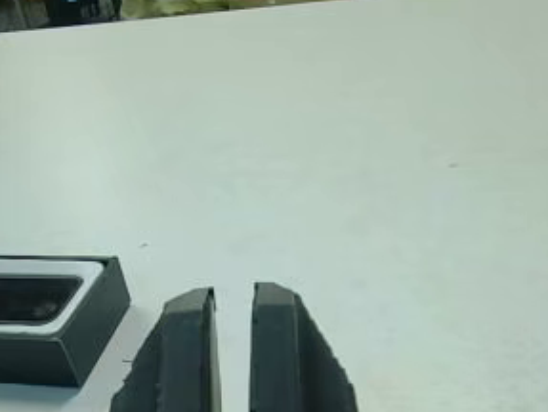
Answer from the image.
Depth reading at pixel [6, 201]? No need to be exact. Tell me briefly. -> It's 31cm away.
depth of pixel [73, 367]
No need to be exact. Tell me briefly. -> About 17cm.
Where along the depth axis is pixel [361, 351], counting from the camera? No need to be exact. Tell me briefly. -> That's 18cm.
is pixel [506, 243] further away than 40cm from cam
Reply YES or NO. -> NO.
